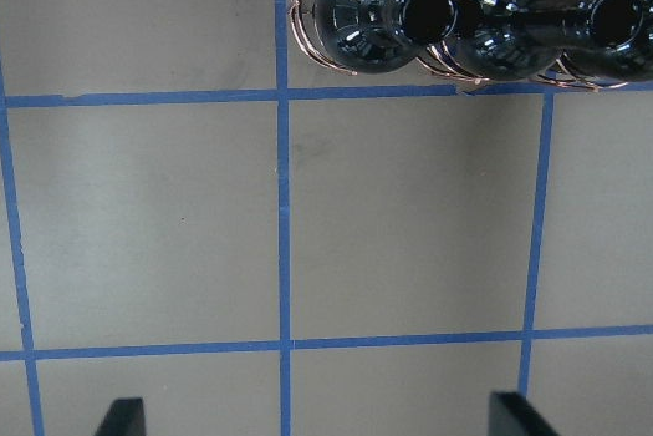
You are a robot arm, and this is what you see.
How far ahead along the tool axis is the bottle at [379, 14] from the TCP (m)? Tell me briefly.
0.159 m ahead.

Relative to my fingertips, how far to the side is the bottle at [379, 14] (m)? Tell me briefly.
0.044 m right.

